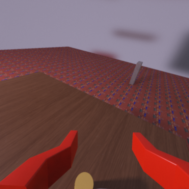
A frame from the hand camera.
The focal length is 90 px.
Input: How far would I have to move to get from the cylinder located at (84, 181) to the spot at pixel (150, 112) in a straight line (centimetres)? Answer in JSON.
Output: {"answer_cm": 161.0}
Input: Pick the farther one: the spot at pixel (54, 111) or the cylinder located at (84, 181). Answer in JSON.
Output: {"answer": "spot at pixel (54, 111)"}
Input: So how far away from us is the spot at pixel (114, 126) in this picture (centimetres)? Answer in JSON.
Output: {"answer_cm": 35.6}
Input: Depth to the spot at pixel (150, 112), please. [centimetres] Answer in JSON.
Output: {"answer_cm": 149.2}
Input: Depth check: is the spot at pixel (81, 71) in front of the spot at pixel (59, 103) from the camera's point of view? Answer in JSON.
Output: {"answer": false}
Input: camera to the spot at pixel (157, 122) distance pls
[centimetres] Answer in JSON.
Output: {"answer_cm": 132.0}
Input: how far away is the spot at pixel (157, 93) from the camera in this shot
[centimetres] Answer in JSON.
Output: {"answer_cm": 206.5}
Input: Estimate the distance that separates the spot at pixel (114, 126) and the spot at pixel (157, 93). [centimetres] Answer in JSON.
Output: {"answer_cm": 215.1}
